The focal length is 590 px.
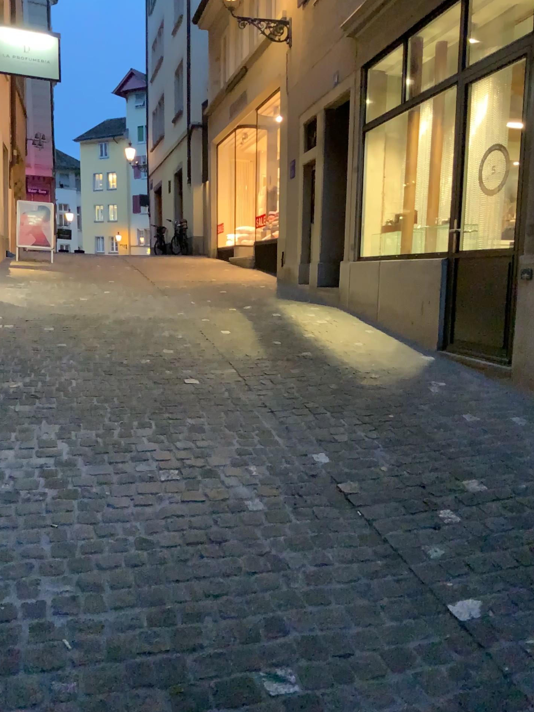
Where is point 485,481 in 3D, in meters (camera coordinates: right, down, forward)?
(1.07, 0.61, 2.91)

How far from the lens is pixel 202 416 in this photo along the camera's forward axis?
3.56 m

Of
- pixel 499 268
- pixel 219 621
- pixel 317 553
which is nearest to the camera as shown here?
pixel 219 621

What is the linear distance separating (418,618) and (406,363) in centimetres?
316

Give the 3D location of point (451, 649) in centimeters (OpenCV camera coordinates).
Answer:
(57, 90, 184)

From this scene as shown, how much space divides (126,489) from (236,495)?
0.48 meters

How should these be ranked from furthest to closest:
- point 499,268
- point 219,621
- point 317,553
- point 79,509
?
point 499,268 > point 79,509 > point 317,553 > point 219,621

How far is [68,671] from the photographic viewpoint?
161 cm

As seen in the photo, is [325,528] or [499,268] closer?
[325,528]

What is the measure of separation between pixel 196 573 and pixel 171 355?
3.01 m

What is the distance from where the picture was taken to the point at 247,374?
14.8ft

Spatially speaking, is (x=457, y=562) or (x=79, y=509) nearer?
(x=457, y=562)

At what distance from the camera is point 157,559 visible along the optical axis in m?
2.13

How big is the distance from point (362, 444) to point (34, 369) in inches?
96.1

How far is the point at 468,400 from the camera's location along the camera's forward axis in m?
4.07

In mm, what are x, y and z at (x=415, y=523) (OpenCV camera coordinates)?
(635, 716, 2547)

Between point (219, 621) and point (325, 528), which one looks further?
point (325, 528)

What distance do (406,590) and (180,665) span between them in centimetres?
86

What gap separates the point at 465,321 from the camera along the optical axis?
4.89 meters

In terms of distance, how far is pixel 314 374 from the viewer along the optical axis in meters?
4.57

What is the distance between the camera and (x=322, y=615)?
6.32ft

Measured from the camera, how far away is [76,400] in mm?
3672

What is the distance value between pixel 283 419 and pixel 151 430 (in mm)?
816
